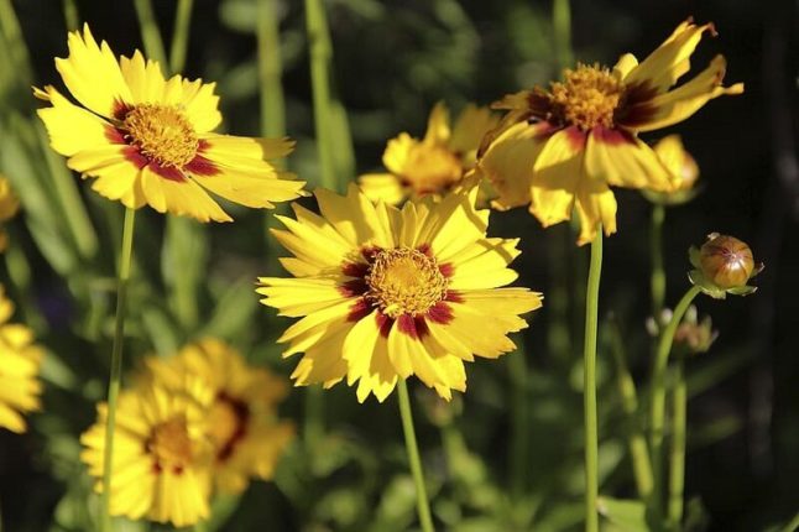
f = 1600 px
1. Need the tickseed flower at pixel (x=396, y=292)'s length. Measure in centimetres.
4.8
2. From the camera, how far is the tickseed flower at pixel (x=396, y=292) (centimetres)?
27.0
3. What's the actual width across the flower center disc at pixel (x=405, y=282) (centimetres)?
1.4
